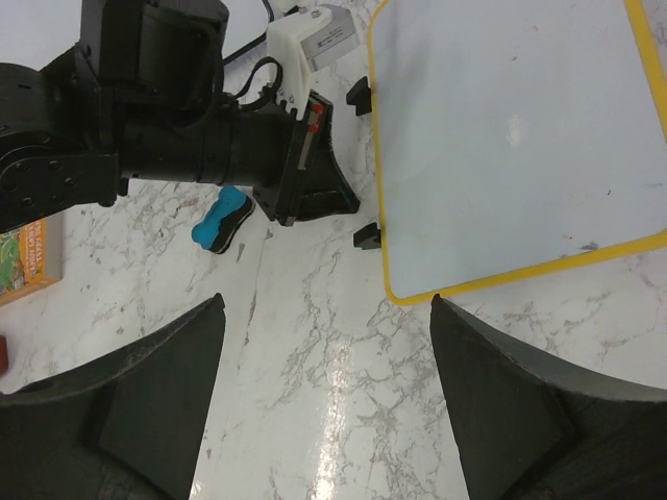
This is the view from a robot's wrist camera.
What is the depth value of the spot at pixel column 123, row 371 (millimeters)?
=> about 83 mm
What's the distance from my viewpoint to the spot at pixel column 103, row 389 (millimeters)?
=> about 72 mm
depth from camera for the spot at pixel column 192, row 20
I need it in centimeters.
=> about 21.0 cm
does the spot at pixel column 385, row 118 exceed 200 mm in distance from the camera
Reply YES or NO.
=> YES
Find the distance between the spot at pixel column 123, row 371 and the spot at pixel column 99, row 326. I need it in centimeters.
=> about 46.6 cm
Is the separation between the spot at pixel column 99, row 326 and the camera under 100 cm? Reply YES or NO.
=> YES
